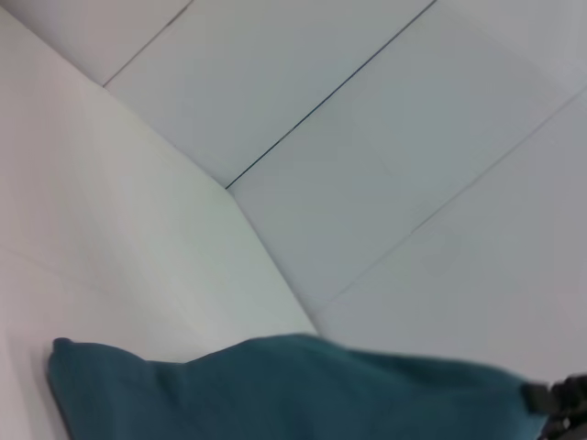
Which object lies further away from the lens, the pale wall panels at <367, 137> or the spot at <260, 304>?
pale wall panels at <367, 137>

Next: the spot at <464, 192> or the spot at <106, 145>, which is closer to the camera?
spot at <106, 145>

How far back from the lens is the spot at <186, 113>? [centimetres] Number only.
104.3

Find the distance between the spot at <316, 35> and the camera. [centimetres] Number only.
105.5

